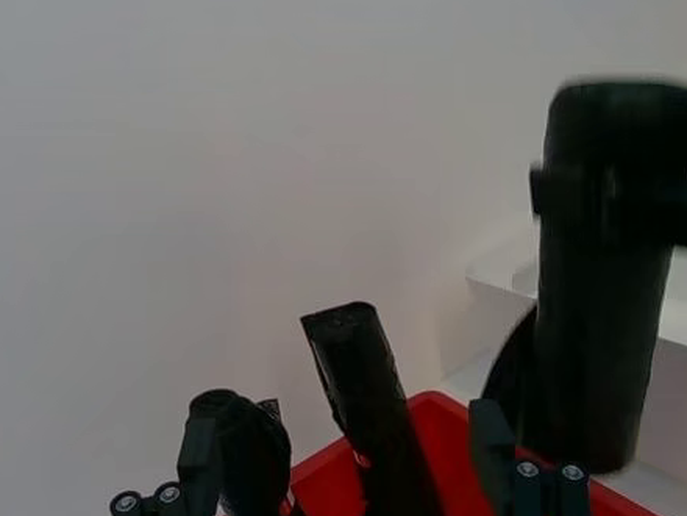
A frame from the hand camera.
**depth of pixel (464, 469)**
~42.9 cm

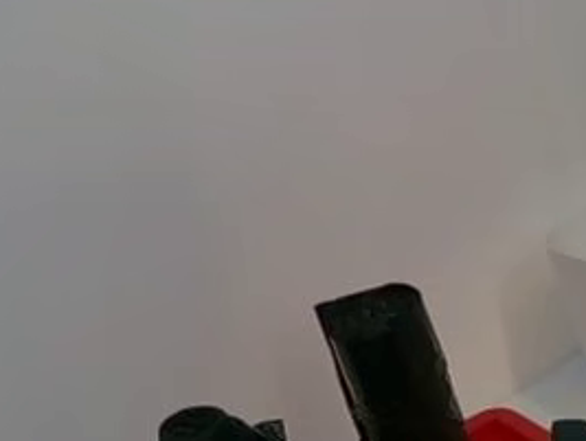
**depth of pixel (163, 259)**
~45.6 cm

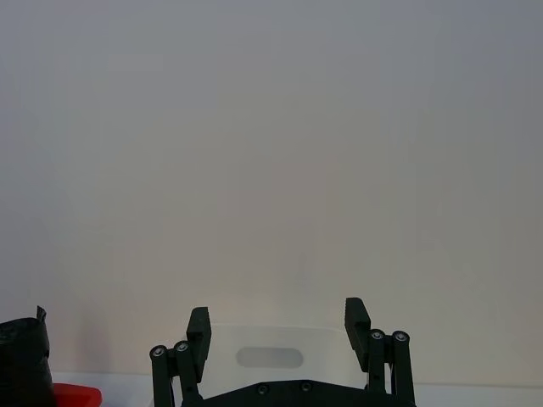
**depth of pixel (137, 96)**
~35.3 cm

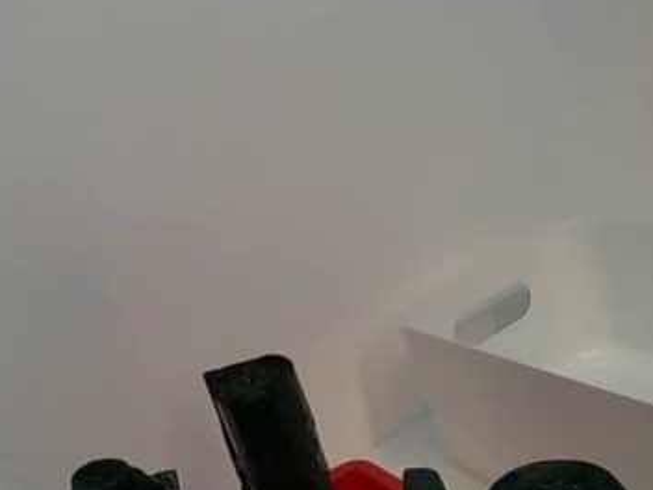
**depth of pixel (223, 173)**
~48.3 cm

